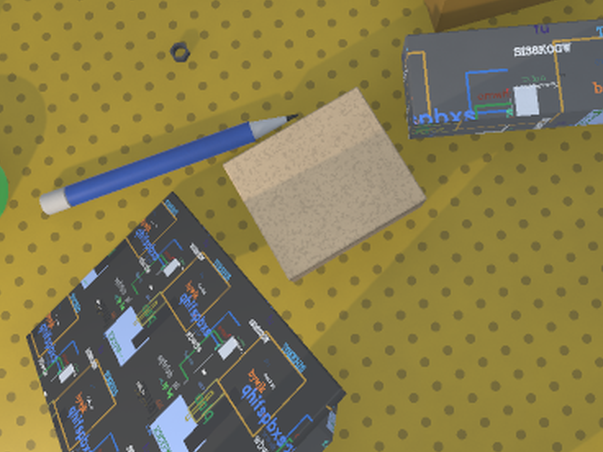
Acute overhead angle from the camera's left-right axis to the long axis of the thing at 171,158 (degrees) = 20
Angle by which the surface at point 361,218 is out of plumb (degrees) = 90
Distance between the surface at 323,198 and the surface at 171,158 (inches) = 4
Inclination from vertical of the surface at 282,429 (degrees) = 47
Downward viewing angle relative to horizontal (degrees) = 82
